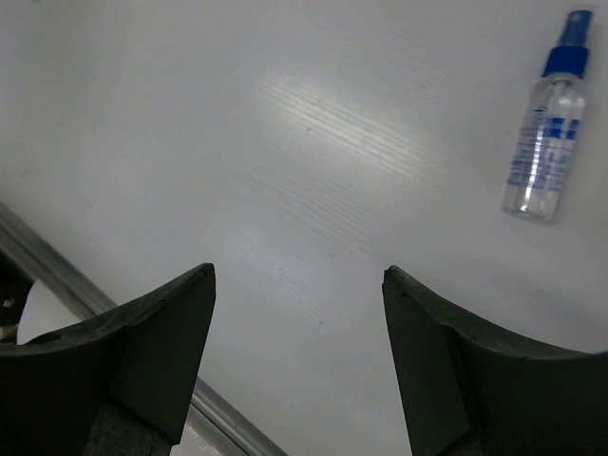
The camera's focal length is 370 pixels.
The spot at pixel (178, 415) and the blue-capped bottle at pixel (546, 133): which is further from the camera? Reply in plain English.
Of the pair the spot at pixel (178, 415) and the blue-capped bottle at pixel (546, 133), the one farther out is the blue-capped bottle at pixel (546, 133).

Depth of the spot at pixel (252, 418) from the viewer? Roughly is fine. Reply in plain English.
The spot at pixel (252, 418) appears at a camera distance of 37 centimeters.

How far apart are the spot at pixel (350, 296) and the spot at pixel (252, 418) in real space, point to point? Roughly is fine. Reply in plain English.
The distance of the spot at pixel (350, 296) from the spot at pixel (252, 418) is about 17 centimeters.

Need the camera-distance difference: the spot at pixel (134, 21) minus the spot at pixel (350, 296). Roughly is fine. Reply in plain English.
The depth offset of the spot at pixel (134, 21) relative to the spot at pixel (350, 296) is 7 centimeters.

